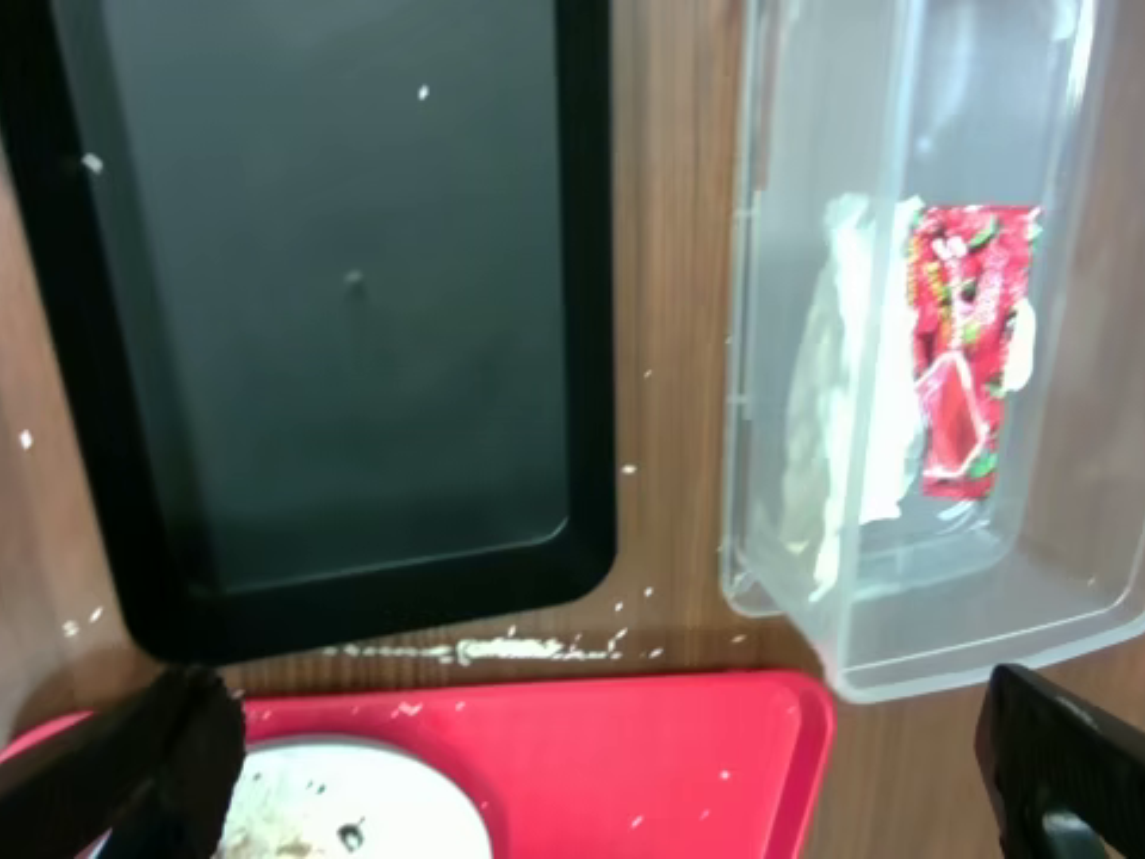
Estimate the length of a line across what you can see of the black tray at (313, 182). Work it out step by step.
Physical size ≈ 20.3 cm
Edges: (53, 332), (608, 324)
Size in pixels = √((608 − 53)² + (332 − 324)²) = 555 px
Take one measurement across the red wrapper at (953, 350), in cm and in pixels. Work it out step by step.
Physical size ≈ 12.9 cm
Edges: (931, 495), (977, 205)
Size in pixels = √((977 − 931)² + (495 − 205)²) = 294 px
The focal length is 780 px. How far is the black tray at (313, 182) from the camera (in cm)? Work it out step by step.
Depth = focal length × physical size / size in pixels = 780 × 20.3 / 555 = 28.5 cm
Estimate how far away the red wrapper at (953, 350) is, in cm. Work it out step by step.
Depth = focal length × physical size / size in pixels = 780 × 12.9 / 294 = 34.2 cm
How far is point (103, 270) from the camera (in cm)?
26.8
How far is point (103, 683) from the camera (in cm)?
31.6
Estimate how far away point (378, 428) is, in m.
0.317
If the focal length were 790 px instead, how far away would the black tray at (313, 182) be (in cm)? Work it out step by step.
Depth = focal length × physical size / size in pixels = 790 × 20.3 / 555 = 28.9 cm
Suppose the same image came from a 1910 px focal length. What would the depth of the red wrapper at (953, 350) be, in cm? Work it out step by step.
Depth = focal length × physical size / size in pixels = 1910 × 12.9 / 294 = 83.8 cm
